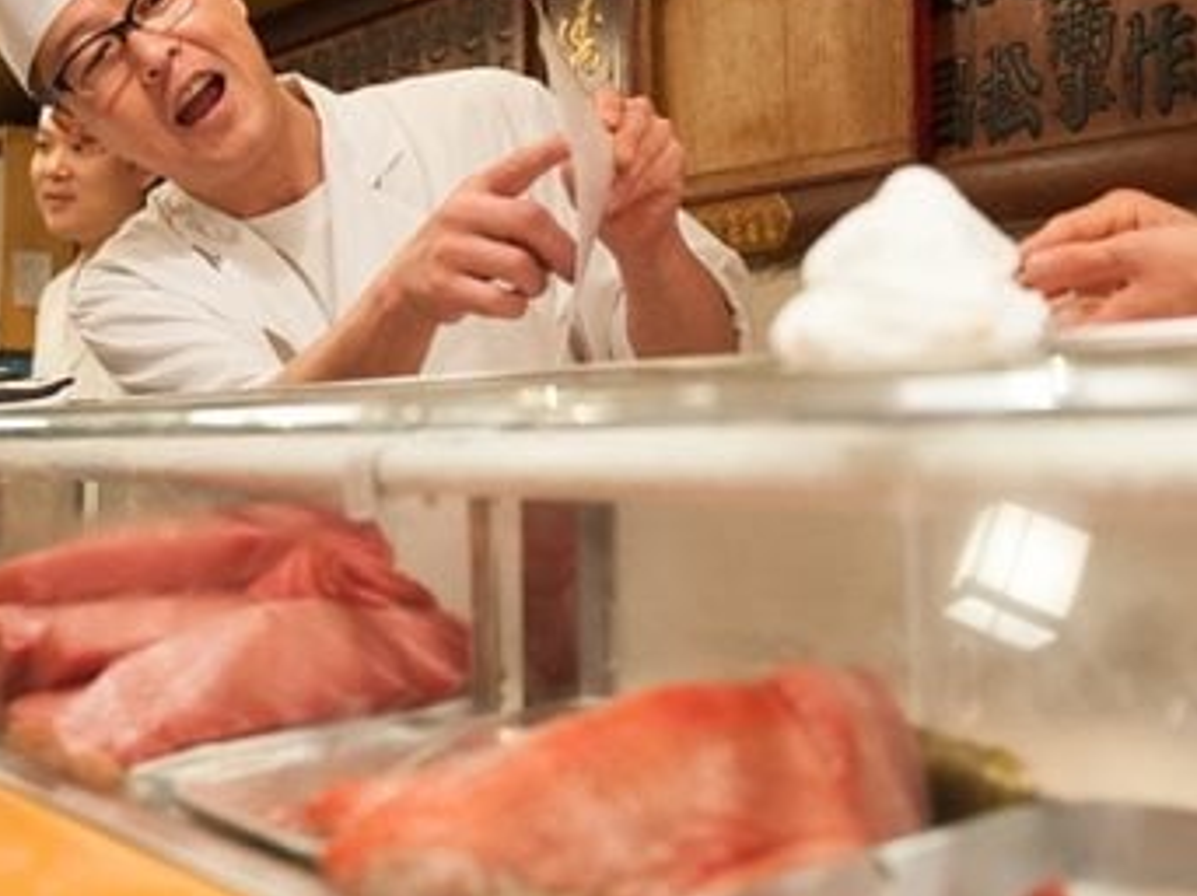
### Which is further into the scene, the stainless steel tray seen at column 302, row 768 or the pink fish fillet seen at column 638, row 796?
The stainless steel tray

